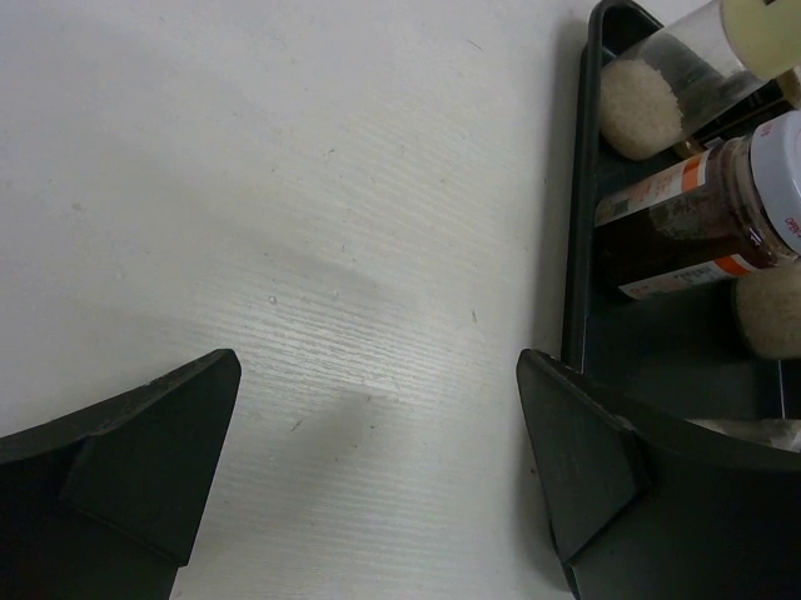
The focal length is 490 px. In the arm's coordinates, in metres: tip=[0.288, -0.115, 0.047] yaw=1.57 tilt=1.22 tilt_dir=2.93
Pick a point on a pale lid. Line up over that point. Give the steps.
Pale lid: at (764, 28)
Spot straight below the gripper: (329, 376)
Gap right in the image ≈ 0.165 m
Gap up in the image ≈ 0.157 m
Image right, in the arm's axes = (cos(yaw), sin(yaw)) = (cos(1.57), sin(1.57)) = (0.001, 1.000)
Image up, in the arm's axes = (-sin(yaw), cos(yaw)) = (-1.000, 0.001)
Move = gap right × image right + gap up × image up = 0.165 × (0.001, 1.000) + 0.157 × (-1.000, 0.001) = (-0.157, 0.165) m
Target = tip + move = (0.288, -0.115) + (-0.157, 0.165) = (0.131, 0.050) m
Distance to move = √((-0.157)² + 0.165²) = 0.228 m
Lined up before moving (within 0.02 m)? 0.228 ≥ 0.02, so no
